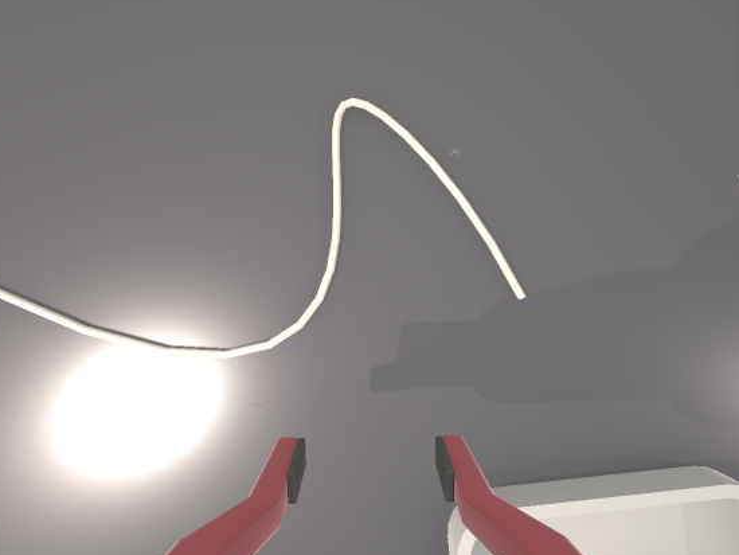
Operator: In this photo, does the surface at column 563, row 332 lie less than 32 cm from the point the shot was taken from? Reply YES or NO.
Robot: YES
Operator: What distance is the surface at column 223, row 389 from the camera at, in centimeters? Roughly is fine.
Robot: About 17 cm
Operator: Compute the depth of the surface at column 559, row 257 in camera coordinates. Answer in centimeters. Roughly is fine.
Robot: About 18 cm
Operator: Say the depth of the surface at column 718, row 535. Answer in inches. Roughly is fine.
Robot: About 7 in
